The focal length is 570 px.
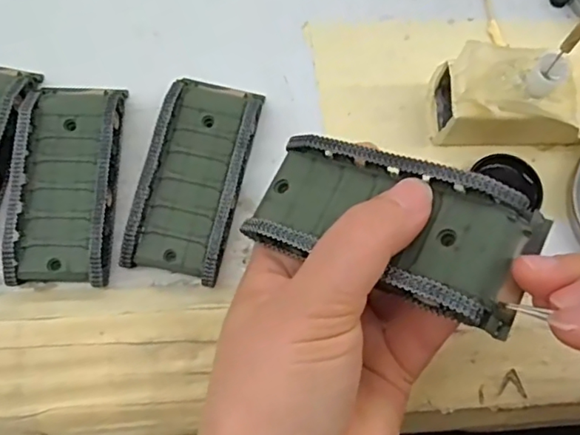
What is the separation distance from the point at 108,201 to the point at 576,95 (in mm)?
216

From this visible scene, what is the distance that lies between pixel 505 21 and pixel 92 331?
258 millimetres

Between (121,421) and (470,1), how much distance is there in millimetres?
270

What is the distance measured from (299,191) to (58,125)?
0.129 meters

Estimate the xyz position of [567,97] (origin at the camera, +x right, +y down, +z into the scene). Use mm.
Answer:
(124, -54, 254)

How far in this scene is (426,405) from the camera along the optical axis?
0.249 meters

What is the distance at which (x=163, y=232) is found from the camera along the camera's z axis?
0.255 m

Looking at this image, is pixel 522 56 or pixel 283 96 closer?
pixel 522 56

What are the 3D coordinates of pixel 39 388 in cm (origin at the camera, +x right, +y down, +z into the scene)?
(-10.6, 7.2, 24.0)

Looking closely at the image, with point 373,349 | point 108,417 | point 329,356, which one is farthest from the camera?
point 108,417

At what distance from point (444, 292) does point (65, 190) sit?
0.176 meters

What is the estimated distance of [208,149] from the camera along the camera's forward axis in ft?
0.867

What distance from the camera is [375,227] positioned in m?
0.171

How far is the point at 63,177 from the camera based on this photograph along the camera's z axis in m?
0.260

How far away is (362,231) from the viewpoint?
0.170 m

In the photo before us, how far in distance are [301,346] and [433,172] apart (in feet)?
0.235

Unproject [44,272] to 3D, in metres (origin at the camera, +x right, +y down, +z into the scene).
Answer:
(-0.108, 0.024, 0.250)

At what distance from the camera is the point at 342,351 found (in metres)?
0.165

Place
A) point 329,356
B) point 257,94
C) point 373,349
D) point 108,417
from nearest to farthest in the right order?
point 329,356 < point 373,349 < point 108,417 < point 257,94

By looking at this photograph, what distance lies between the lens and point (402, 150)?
281mm

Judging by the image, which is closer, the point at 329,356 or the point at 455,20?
the point at 329,356

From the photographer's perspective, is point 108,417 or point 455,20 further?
point 455,20

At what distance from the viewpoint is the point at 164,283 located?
0.261m
